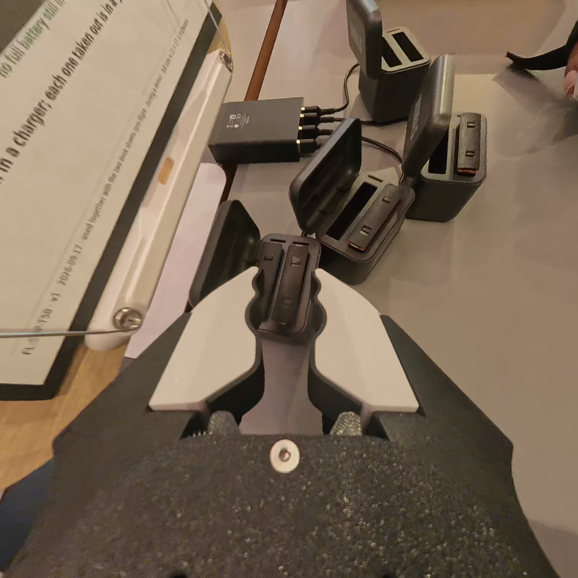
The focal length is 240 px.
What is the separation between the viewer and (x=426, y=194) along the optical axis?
195 mm

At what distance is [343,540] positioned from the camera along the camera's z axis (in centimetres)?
3.9

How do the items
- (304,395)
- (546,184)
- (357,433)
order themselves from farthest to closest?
(546,184)
(304,395)
(357,433)

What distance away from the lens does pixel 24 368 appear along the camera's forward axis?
96 mm

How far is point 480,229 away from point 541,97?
0.589 ft

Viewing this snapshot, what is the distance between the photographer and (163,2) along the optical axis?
0.501 ft

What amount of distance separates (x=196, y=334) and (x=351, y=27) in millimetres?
317

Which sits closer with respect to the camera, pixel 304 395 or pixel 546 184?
pixel 304 395

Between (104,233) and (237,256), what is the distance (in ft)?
0.251

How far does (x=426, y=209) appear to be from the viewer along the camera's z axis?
0.210m

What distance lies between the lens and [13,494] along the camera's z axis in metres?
0.195

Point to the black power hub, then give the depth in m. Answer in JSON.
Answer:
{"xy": [256, 131], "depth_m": 0.262}

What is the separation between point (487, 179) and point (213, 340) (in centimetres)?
28.8

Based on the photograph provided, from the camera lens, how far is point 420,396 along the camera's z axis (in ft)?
0.214

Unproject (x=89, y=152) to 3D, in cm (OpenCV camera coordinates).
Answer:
(-9.6, -6.6, 11.7)

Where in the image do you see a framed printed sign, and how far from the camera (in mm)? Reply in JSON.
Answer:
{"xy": [94, 156], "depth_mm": 118}

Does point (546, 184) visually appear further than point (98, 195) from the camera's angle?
Yes

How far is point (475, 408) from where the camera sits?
6.4cm

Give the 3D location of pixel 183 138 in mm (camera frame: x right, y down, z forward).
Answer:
(-64, -91, 147)
